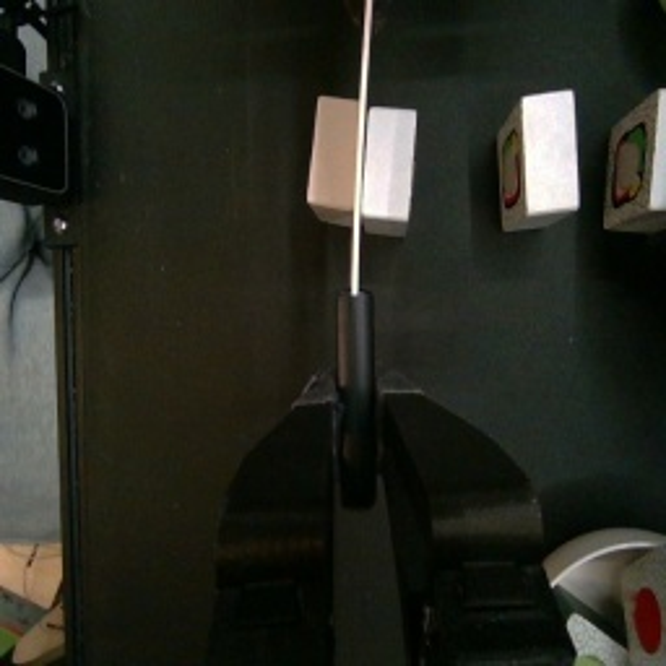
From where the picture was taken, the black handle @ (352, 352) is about 0.119 m away.
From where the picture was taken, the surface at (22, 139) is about 0.236 m away.
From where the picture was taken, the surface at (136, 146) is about 0.267 m away.
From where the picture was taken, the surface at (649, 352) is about 0.225 m away.
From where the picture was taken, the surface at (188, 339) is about 0.262 m away.
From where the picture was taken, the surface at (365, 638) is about 0.248 m away.
